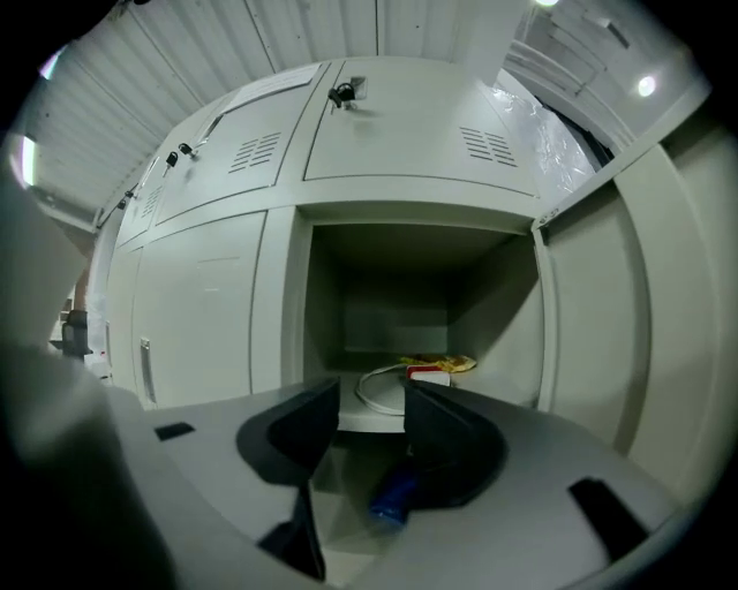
Where along the depth axis is the spot at pixel (337, 382), counting from the camera? -> 9.7 cm
Distance of the spot at pixel (247, 233) from the lens? -> 14.2 cm
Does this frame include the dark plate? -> nope
At which pixel can you see a shelf, and how far away, in cm? It may not be in the frame, in which case answer 'missing'. -> (368, 422), 16.7 cm
